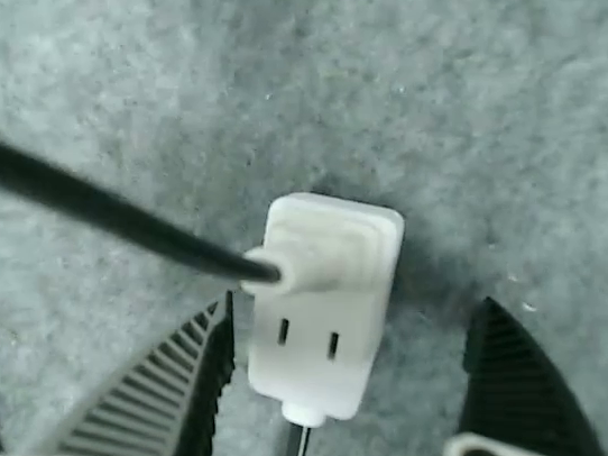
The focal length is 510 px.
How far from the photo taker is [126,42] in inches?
4.97

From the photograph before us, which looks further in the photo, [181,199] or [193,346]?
[181,199]

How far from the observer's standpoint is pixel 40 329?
145 millimetres

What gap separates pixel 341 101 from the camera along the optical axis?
0.12 m

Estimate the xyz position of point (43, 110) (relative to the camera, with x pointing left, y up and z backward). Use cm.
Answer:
(7.0, 3.2, -13.4)

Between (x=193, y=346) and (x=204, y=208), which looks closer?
(x=193, y=346)

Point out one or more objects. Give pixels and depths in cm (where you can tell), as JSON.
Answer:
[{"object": "white outlet socket", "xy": [318, 339], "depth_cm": 11.0}, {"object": "black cord", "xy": [75, 198]}]

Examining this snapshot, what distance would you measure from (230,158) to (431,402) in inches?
2.98

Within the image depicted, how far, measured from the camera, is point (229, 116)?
0.12m

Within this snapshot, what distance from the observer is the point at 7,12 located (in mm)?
129

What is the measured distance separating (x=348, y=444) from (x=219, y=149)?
8.0 centimetres

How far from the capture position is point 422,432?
0.12 metres

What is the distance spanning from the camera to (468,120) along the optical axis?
0.370 ft

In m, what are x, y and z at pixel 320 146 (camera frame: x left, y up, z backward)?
(-0.004, 0.019, -0.121)

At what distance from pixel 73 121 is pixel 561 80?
0.12 metres

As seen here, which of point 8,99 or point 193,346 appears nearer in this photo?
point 193,346

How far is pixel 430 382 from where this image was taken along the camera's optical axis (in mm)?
122

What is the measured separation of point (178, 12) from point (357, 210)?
0.07m
